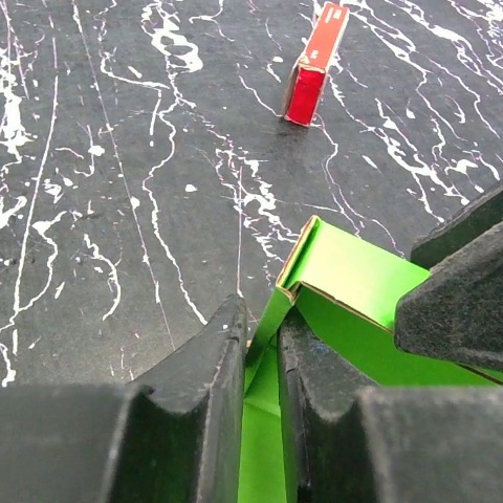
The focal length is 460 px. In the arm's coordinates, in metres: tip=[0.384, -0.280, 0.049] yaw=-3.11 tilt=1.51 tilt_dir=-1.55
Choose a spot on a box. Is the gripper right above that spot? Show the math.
Box: at (307, 78)
Going straight down, the gripper lands at: (260, 309)
Gap right in the image ≈ 0.023 m
Gap up in the image ≈ 0.136 m
Image right, in the arm's axes = (cos(yaw), sin(yaw)) = (cos(-3.11), sin(-3.11)) = (-1.000, -0.032)
Image up, in the arm's axes = (-sin(yaw), cos(yaw)) = (0.032, -1.000)
Move = gap right × image right + gap up × image up = 0.023 × (-1.000, -0.032) + 0.136 × (0.032, -1.000) = (-0.019, -0.137) m
Goal = tip + move = (0.384, -0.280) + (-0.019, -0.137) = (0.365, -0.417) m
Distance to move = √((-0.019)² + (-0.137)²) = 0.138 m
Lined up (within 0.02 m)? 0.138 ≥ 0.02, so no
